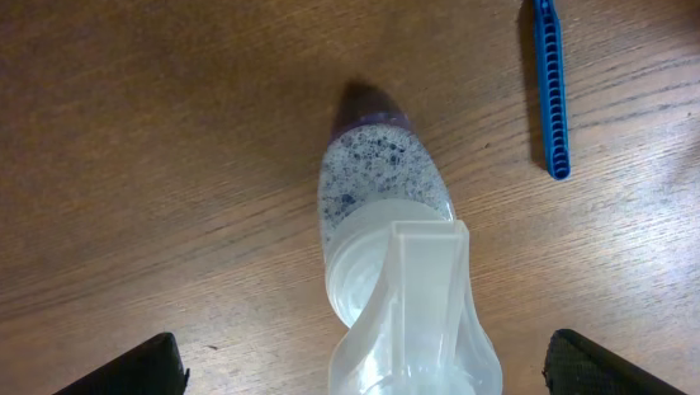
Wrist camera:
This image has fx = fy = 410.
deeper object, the surface at (526, 320) vs the surface at (422, 5) - The surface at (526, 320).
deeper object, the surface at (188, 362) vs the surface at (307, 102) - The surface at (188, 362).
deeper object, the surface at (634, 358) vs the surface at (334, 125) - The surface at (634, 358).
